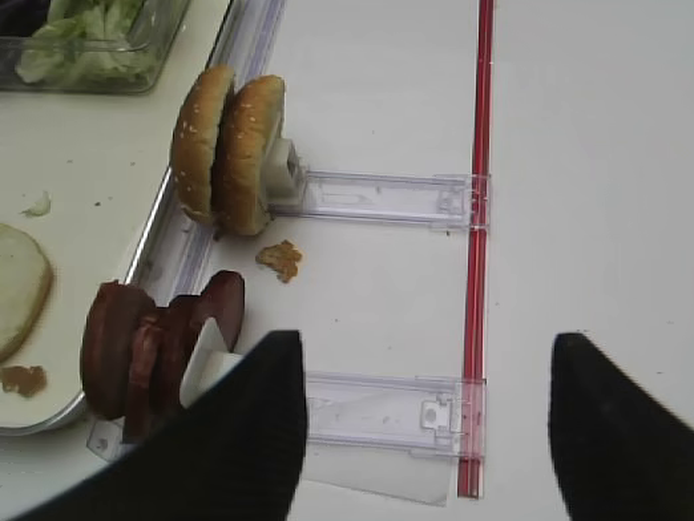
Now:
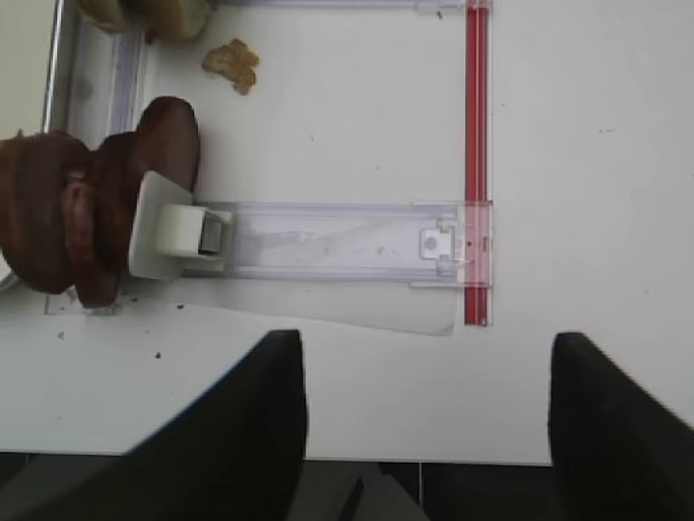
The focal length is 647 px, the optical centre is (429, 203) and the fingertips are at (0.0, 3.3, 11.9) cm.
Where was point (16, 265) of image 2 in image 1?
[88, 382]
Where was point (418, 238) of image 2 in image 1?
[419, 410]
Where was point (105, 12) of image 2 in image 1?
[200, 202]
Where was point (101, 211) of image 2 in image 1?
[163, 349]
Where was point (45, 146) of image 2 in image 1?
[131, 294]
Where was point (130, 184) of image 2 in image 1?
[192, 328]
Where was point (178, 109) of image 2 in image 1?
[237, 280]
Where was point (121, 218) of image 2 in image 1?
[177, 358]
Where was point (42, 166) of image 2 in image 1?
[126, 308]
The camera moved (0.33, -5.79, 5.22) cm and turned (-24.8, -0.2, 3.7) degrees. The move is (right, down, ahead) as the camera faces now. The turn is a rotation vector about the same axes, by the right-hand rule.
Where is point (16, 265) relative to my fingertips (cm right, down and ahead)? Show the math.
Same point in image 1: (88, 382)
Lens distortion: small
With the camera's turn undone = (88, 382) rotated by (24.8, 0.2, -3.7) degrees = (104, 118)
Parallax in y = 118 - 265 = -147 px
Pixels from centre = 118 - 203 = -85 px
Depth = (focal length × move down - pixels from centre × move ahead) / parallax = (647 × (-5.79) - (-85) × 5.22) / (-147) = (-3746.13 - (-443.7)) / (-147) = -3302.43 / (-147) = 22.5 cm
Right of the camera ≈ -14.2 cm
Down from the camera ≈ 2.1 cm
Offset = (right, down, depth) - fingertips = (-14.2, 2.1, 22.5) - (0.0, 3.3, 11.9) = (-14.2, -1.2, 10.6) cm
Between the fingers? no
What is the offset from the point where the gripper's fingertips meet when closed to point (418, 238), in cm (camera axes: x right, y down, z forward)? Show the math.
Same point in image 1: (419, 410)
Lens distortion: small
With the camera's turn undone = (419, 410) rotated by (24.8, 0.2, -3.7) degrees = (426, 123)
Parallax in y = 123 - 238 = -115 px
Pixels from centre = 123 - 203 = -80 px
Depth = (focal length × move down - pixels from centre × move ahead) / parallax = (647 × (-5.79) - (-80) × 5.22) / (-115) = (-3746.13 - (-417.6)) / (-115) = -3328.53 / (-115) = 28.9 cm
Right of the camera = (x - centre x) × depth / focal length = (418 - 429) × 28.9 / 647 = -0.5 cm
Down from the camera = (y - centre y) × depth / focal length = (238 - 203) × 28.9 / 647 = 1.6 cm
Offset = (right, down, depth) - fingertips = (-0.5, 1.6, 28.9) - (0.0, 3.3, 11.9) = (-0.5, -1.7, 17.0) cm
Between the fingers? no
